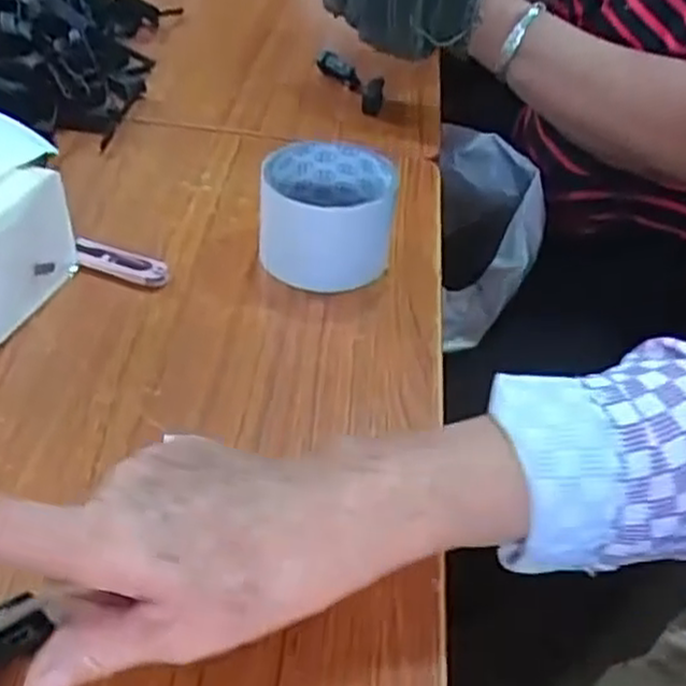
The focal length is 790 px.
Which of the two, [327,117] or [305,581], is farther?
[327,117]

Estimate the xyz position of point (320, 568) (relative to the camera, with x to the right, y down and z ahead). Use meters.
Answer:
(-0.008, 0.077, 0.272)

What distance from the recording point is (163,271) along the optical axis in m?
0.477

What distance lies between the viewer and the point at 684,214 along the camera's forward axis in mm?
680

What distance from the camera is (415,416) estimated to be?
416 mm

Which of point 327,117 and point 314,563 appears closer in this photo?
point 314,563

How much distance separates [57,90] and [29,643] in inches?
17.33

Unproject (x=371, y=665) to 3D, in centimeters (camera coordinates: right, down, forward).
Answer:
(1.1, 12.8, 31.7)

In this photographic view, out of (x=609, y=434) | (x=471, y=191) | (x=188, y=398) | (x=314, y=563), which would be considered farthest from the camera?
(x=471, y=191)

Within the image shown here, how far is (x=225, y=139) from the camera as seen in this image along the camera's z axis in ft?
2.016

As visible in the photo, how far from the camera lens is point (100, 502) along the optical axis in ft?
0.888

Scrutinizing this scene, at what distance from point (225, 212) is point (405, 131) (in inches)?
8.09

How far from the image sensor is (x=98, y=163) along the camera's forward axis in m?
0.579

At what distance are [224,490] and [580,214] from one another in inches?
21.28

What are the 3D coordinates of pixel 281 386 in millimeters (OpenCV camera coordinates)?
(-33, 23, 421)

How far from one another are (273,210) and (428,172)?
187mm

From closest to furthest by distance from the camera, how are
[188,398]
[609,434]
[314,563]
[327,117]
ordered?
1. [314,563]
2. [609,434]
3. [188,398]
4. [327,117]

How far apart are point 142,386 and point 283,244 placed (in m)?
0.160

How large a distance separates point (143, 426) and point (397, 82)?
441mm

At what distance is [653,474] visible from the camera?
308 mm

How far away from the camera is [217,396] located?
0.412 m

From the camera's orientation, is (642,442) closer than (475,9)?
Yes

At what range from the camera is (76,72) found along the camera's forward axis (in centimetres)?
61.2
